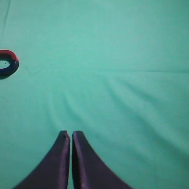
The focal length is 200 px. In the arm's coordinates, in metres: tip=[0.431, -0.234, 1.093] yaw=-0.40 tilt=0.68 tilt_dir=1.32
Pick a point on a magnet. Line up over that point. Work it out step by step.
Magnet: pixel (2, 70)
Where the gripper would land: (84, 132)
Gap right in the picture ~ -0.192 m
Gap up in the picture ~ 0.149 m
Picture right, in the arm's axes = (cos(yaw), sin(yaw)) = (cos(-0.40), sin(-0.40)) = (0.921, -0.389)
Picture up, in the arm's axes = (-sin(yaw), cos(yaw)) = (0.389, 0.921)
Move = gap right * picture right + gap up * picture up = -0.192 * (0.921, -0.389) + 0.149 * (0.389, 0.921) = (-0.119, 0.212) m
New position = tip + move = (0.431, -0.234) + (-0.119, 0.212) = (0.312, -0.022) m
Distance to move = sqrt((-0.119)**2 + 0.212**2) = 0.243 m
Already lined up (within 0.02 m)? 0.243 >= 0.02, so no
